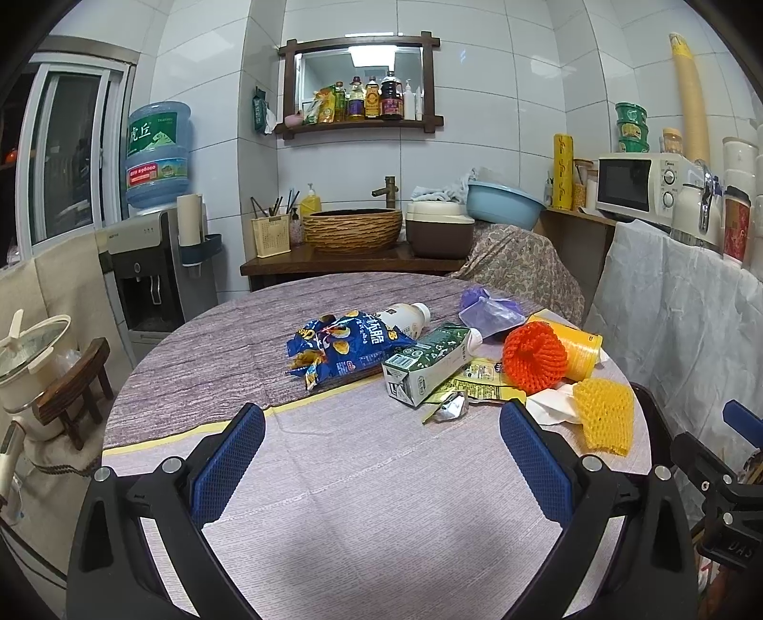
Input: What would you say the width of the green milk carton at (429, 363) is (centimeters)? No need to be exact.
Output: Roughly 5 cm
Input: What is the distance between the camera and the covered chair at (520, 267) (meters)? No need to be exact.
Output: Roughly 0.93 m
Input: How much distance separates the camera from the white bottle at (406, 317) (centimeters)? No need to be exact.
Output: Roughly 38 cm
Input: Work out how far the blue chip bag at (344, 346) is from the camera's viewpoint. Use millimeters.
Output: Roughly 329 mm
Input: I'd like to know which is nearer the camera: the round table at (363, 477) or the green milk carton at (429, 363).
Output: The round table
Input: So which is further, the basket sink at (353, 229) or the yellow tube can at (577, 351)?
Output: The basket sink
